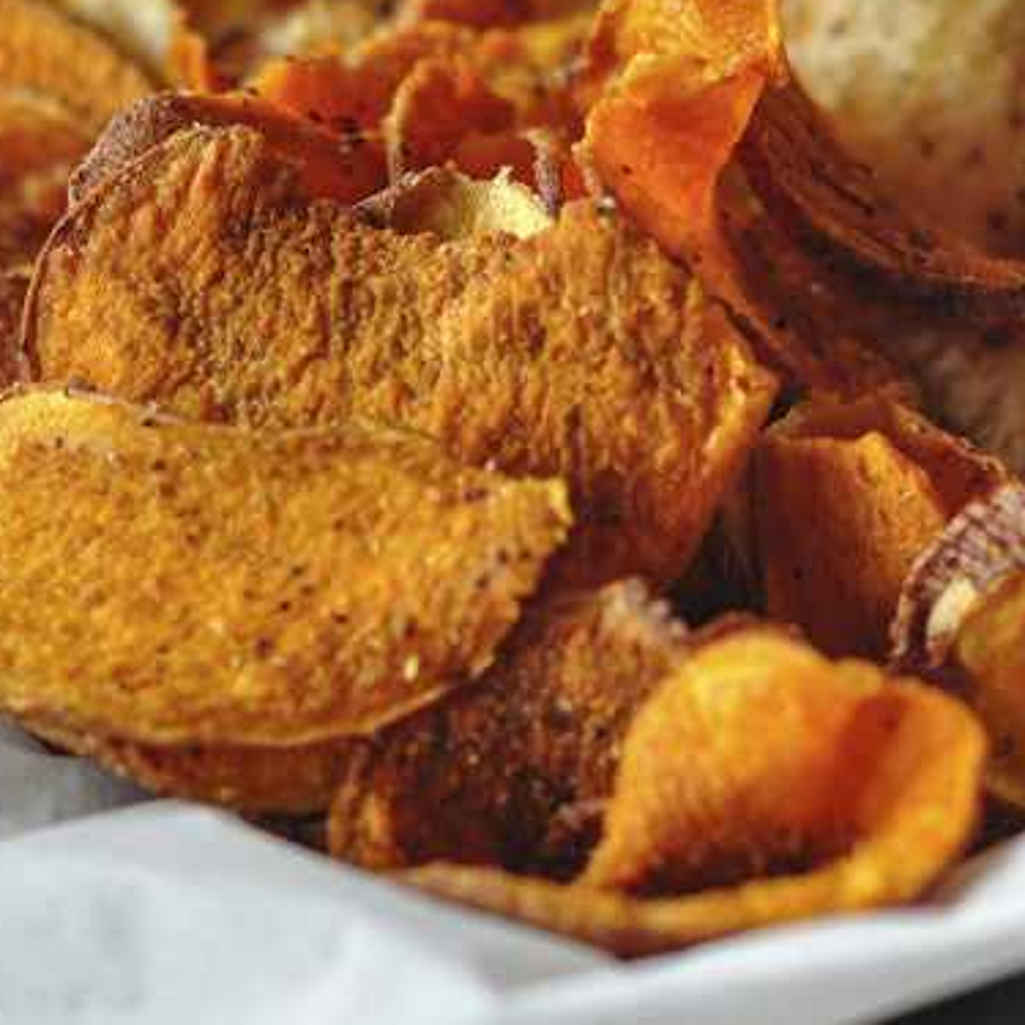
the golden brown chip at (408, 340) depth value	20 cm
farther from lens, the point at (274, 504) or the point at (17, 135)	The point at (17, 135)
closer to viewer the point at (958, 785) vs the point at (870, 548)	The point at (958, 785)
